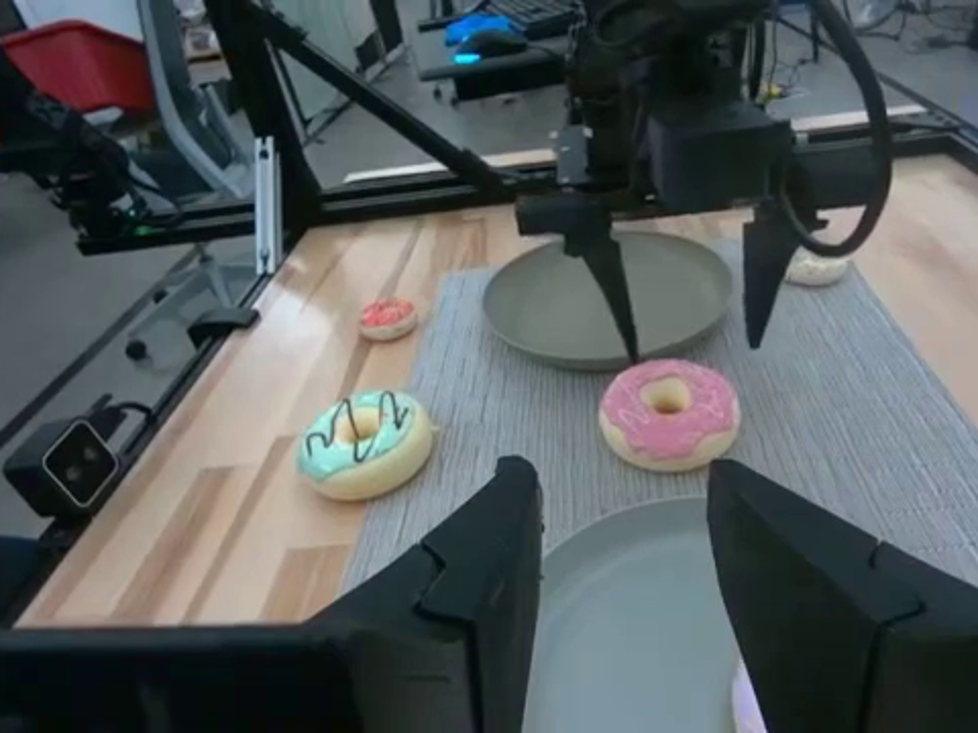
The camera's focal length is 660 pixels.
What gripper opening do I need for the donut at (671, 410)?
3.2 inches
